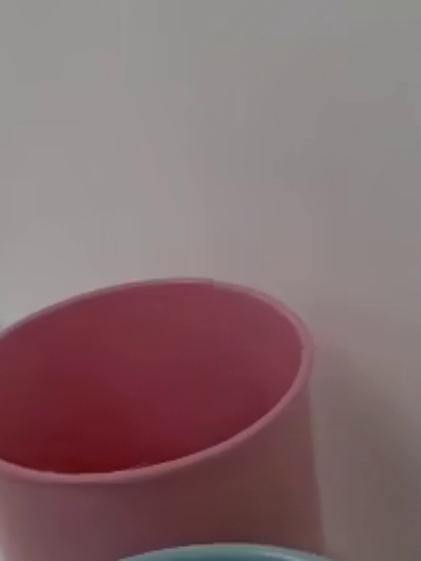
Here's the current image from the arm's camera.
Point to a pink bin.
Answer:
x=126, y=402
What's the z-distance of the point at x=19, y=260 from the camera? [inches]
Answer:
30.6 inches
